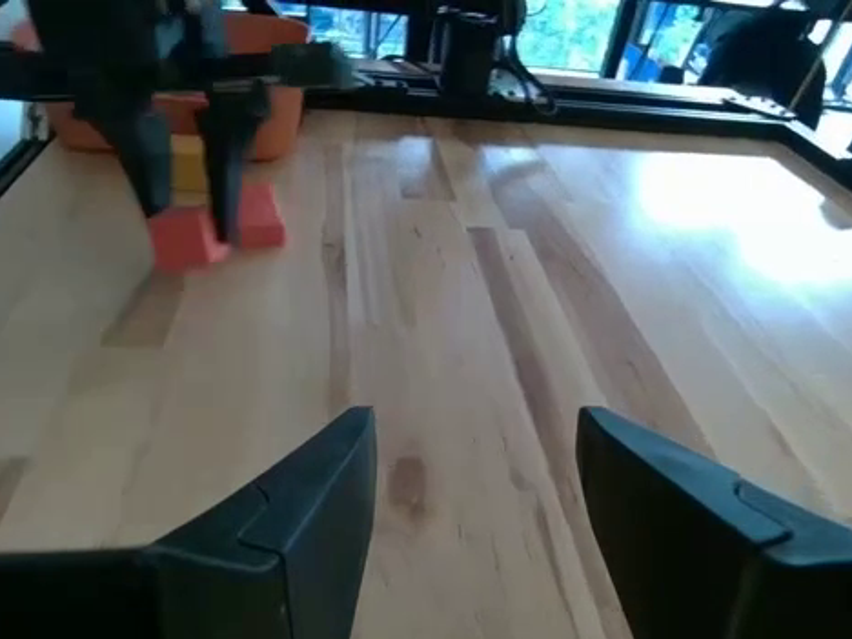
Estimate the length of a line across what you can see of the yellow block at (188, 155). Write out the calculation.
True size ~ 3.7 cm
Edge pixels: (188, 136), (190, 189)
Apparent size = sqrt((190 - 188)**2 + (189 - 136)**2) = 53 px
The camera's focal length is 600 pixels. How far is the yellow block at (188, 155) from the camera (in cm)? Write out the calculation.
Distance = focal length * true size / apparent size = 600 * 3.7 / 53 = 41.9 cm
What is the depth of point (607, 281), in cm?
39.8
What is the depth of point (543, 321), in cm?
35.4
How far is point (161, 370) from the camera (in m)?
0.29
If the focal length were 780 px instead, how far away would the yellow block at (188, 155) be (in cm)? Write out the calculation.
Distance = focal length * true size / apparent size = 780 * 3.7 / 53 = 54.5 cm
